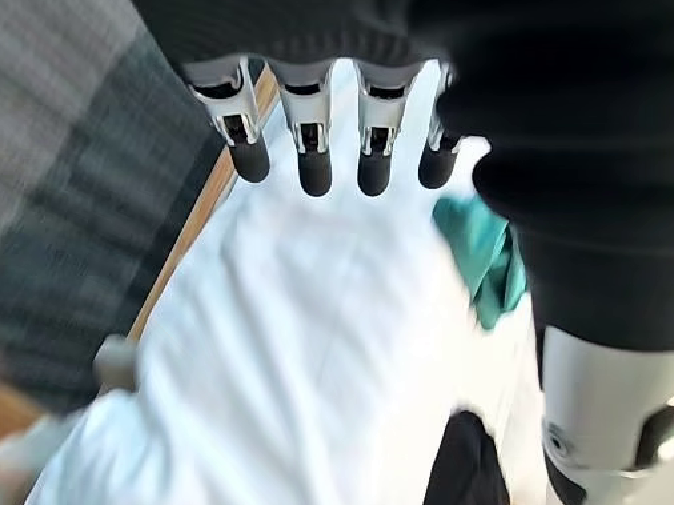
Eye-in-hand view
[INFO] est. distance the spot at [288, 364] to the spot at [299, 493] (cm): 7.3
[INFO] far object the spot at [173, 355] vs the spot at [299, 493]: spot at [173, 355]
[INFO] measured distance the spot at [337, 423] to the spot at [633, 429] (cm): 18.6
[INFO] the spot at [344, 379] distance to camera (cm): 25.3
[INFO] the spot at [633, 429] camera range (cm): 7.9
